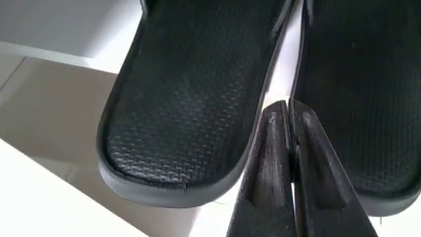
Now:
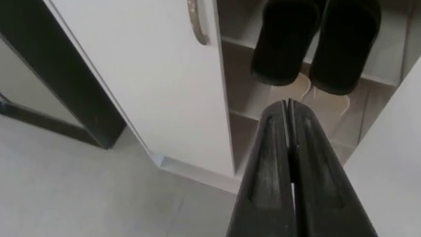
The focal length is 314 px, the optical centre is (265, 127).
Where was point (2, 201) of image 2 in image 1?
out of view
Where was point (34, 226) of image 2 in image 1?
out of view
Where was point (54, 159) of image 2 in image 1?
out of view
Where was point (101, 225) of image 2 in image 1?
out of view
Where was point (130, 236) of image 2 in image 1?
out of view
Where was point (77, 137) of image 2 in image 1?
out of view
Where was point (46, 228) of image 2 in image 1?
out of view
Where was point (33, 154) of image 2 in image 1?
out of view
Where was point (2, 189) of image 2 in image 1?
out of view
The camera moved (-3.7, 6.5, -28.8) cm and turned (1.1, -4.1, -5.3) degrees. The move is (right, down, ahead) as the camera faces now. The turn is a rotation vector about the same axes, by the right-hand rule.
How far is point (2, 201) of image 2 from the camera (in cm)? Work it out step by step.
Same point in image 1: out of view, so can't triangulate
Estimated depth ≈ 95.7 cm
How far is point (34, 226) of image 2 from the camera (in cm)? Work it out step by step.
Same point in image 1: out of view, so can't triangulate
Estimated depth ≈ 92.2 cm
